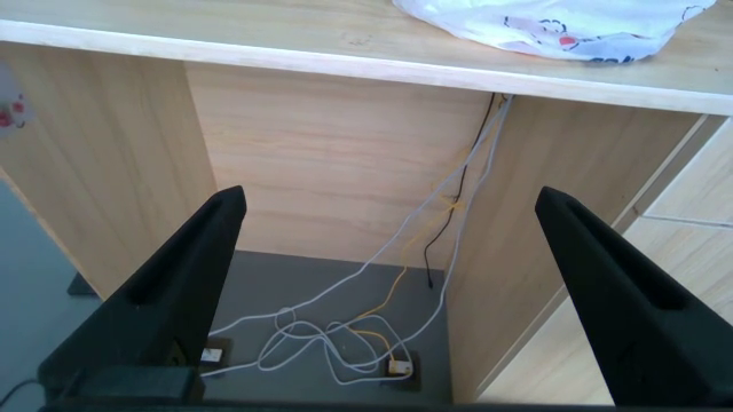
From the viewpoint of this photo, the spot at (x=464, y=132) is 953 mm away.
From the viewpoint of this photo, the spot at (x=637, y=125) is 457 mm away.
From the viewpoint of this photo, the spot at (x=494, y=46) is 355 mm away.
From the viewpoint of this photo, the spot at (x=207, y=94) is 935 mm away.
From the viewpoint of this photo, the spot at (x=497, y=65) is 333 mm away.
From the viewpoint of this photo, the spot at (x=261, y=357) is 1125 mm away.
